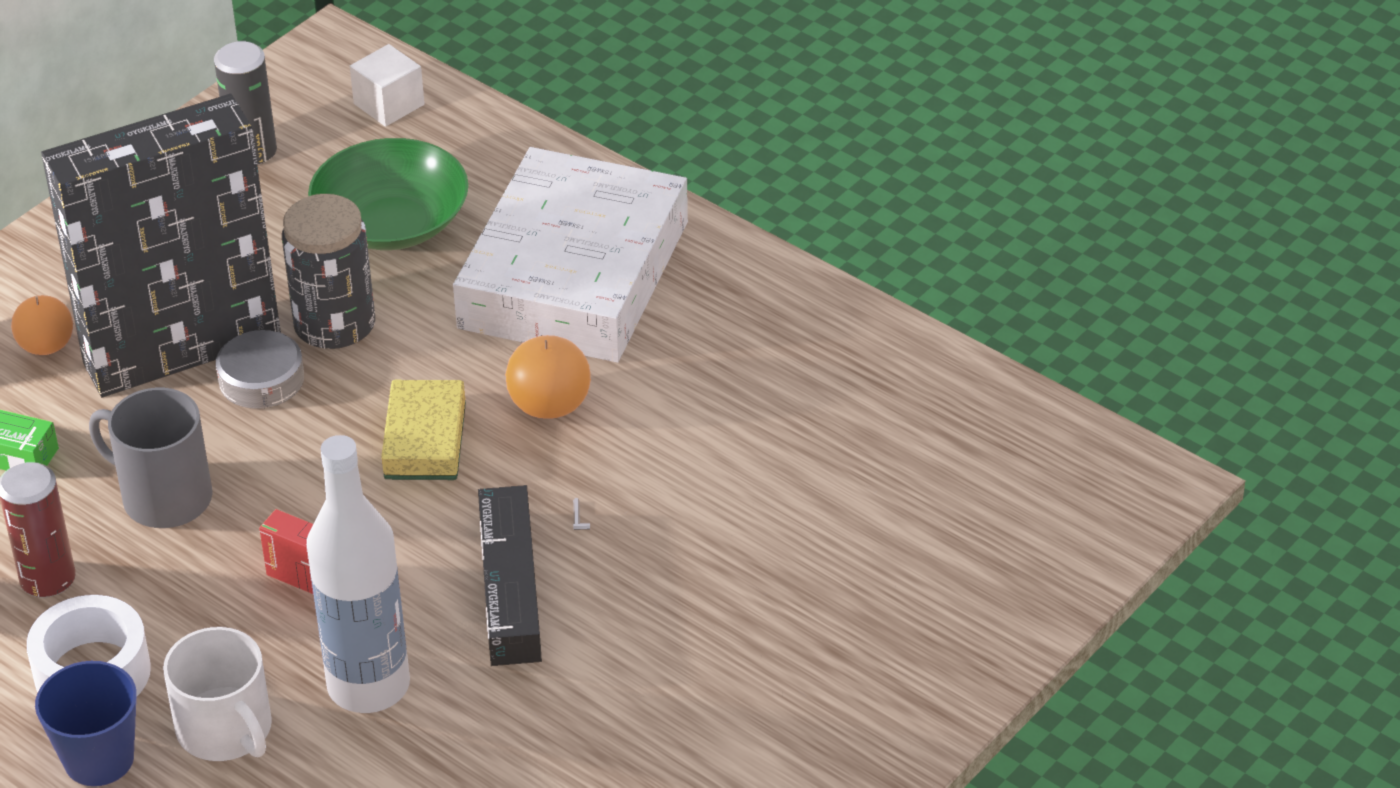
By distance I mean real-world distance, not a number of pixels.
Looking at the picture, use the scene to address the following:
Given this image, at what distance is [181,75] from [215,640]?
3.670ft

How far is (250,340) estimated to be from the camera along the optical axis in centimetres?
329.0

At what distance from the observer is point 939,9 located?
5092 millimetres

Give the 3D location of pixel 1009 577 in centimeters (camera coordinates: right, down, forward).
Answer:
(29.0, 17.2, 309.1)

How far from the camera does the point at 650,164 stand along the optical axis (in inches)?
190.33

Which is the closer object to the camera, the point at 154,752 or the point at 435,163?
the point at 154,752

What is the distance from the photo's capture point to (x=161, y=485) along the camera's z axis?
10.215 ft

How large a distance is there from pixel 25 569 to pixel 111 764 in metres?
0.25

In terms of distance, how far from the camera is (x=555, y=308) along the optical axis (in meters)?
3.29

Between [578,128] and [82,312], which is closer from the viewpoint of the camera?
[82,312]

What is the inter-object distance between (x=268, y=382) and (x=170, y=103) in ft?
2.47

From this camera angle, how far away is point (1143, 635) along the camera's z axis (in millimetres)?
4155

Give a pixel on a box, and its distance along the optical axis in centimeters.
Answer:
(572, 252), 333.9 centimeters

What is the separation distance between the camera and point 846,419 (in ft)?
10.65

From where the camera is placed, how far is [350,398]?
10.757 ft

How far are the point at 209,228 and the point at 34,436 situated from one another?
263 millimetres

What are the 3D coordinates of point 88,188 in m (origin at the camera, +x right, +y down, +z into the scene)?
(-0.577, -0.194, 3.109)

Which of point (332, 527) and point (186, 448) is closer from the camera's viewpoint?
point (332, 527)
